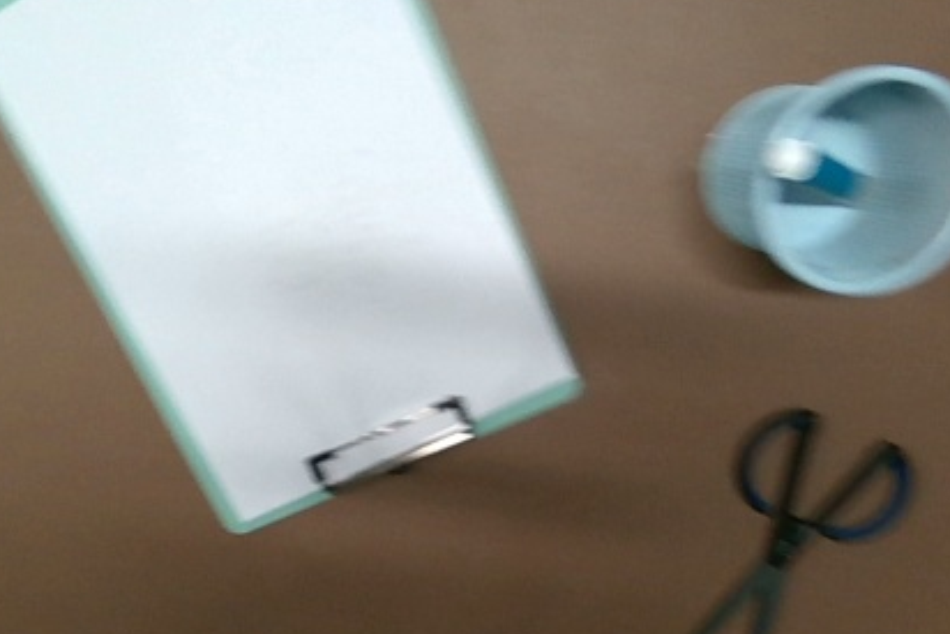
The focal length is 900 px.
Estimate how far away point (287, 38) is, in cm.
44.7
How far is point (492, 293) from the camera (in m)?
0.480
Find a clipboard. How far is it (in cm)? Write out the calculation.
Location: (222, 93)
Endpoints: (82, 267), (467, 107)
Apparent span = sqrt((467 - 82)^2 + (267 - 107)^2) = 417 px
Physical span: about 22.5 cm
Distance = focal length * physical span / apparent span = 900 * 22.5 / 417 = 48.6 cm
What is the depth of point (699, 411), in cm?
49.7
